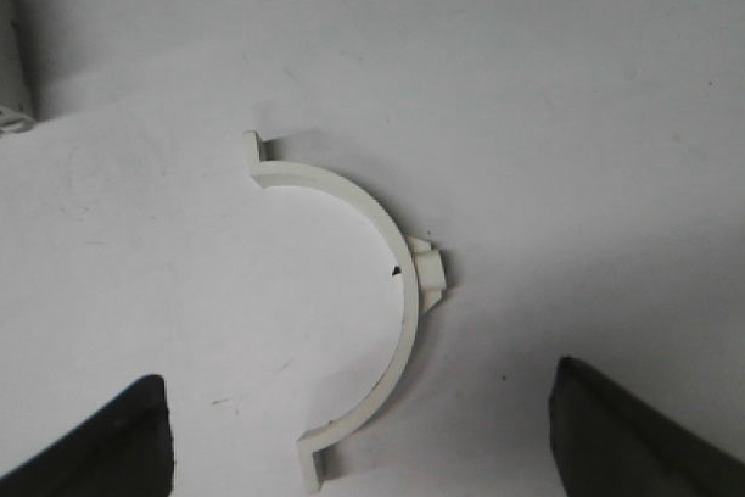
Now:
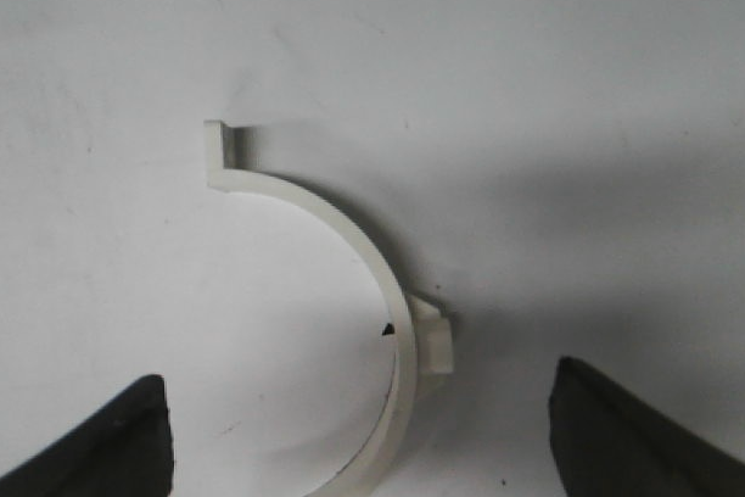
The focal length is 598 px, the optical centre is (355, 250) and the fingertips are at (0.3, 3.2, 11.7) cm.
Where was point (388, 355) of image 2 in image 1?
[398, 290]
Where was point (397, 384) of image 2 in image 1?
[407, 308]
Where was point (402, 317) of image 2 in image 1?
[404, 255]
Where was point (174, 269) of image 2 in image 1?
[232, 251]
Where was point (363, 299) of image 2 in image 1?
[374, 251]
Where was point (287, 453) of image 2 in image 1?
[332, 377]
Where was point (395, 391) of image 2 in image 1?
[407, 315]
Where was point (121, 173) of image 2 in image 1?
[187, 186]
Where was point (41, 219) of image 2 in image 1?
[133, 228]
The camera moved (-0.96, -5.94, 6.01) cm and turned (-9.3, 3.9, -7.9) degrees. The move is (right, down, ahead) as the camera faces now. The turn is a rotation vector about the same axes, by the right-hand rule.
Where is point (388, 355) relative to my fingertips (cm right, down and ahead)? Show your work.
Same point in image 1: (398, 290)
Lens distortion: small
Without the rotation = (398, 290) rotated by (9.3, -3.9, 7.9) degrees = (358, 196)
Disparity in y = 196 - 355 = -159 px
Pixels from centre = 196 - 250 = -54 px
Depth = (focal length * move down - pixels from centre * move ahead) / disparity = (598 * (-5.94) - (-54) * 6.01) / (-159) = (-3552.12 - (-324.54)) / (-159) = -3227.58 / (-159) = 20.3 cm
Right of the camera = (x - centre x) * depth / focal length = (388 - 355) * 20.3 / 598 = 1.1 cm
Down from the camera = (y - centre y) * depth / focal length = (355 - 250) * 20.3 / 598 = 3.6 cm
Offset = (right, down, depth) - fingertips = (1.1, 3.6, 20.3) - (0.3, 3.2, 11.7) = (0.8, 0.4, 8.6) cm
If I closed now, would that point be between the fingertips? no
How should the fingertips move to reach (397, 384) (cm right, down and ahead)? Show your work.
Same point in image 1: (407, 308)
Lens distortion: small
Without the rotation = (407, 308) rotated by (9.3, -3.9, 7.9) degrees = (364, 215)
Disparity in y = 215 - 384 = -169 px
Pixels from centre = 215 - 250 = -35 px
Depth = (focal length * move down - pixels from centre * move ahead) / disparity = (598 * (-5.94) - (-35) * 6.01) / (-169) = (-3552.12 - (-210.35)) / (-169) = -3341.77 / (-169) = 19.8 cm
Right of the camera = (x - centre x) * depth / focal length = (397 - 355) * 19.8 / 598 = 1.4 cm
Down from the camera = (y - centre y) * depth / focal length = (384 - 250) * 19.8 / 598 = 4.4 cm
Offset = (right, down, depth) - fingertips = (1.4, 4.4, 19.8) - (0.3, 3.2, 11.7) = (1.1, 1.2, 8.1) cm
If I closed now, would that point be between the fingertips? no
